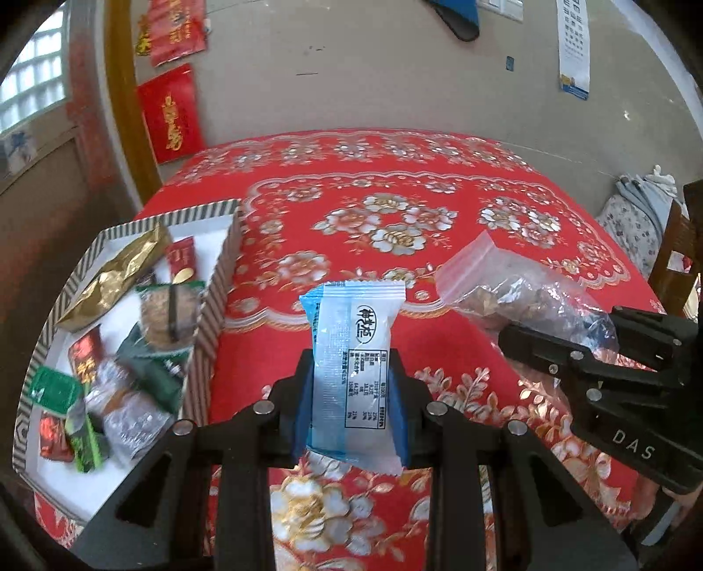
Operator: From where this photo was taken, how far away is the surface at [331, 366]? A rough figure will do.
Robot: 10 cm
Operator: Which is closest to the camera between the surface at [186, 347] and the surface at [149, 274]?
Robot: the surface at [186, 347]
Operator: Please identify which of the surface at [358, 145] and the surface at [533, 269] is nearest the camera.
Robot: the surface at [533, 269]
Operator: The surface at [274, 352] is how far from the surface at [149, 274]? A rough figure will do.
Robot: 17 cm
